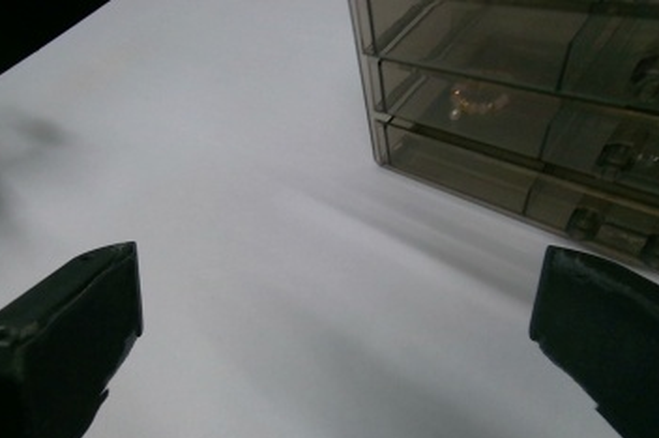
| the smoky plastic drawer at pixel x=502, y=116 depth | 6.0 inches. |
